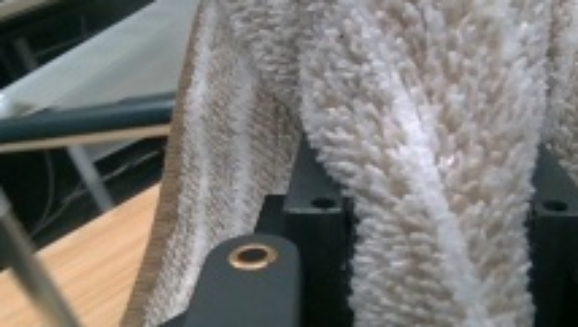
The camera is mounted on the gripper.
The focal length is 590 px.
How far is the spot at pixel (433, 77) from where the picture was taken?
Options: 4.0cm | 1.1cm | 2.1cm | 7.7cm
7.7cm

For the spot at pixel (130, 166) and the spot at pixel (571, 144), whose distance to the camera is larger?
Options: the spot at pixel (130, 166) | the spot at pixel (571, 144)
the spot at pixel (130, 166)

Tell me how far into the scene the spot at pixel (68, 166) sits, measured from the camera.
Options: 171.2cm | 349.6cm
171.2cm

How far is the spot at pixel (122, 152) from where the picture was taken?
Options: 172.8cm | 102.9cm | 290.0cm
172.8cm

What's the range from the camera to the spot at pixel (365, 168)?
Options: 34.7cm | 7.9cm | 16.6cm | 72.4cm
7.9cm

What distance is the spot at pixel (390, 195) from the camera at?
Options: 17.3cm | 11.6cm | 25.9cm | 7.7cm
7.7cm

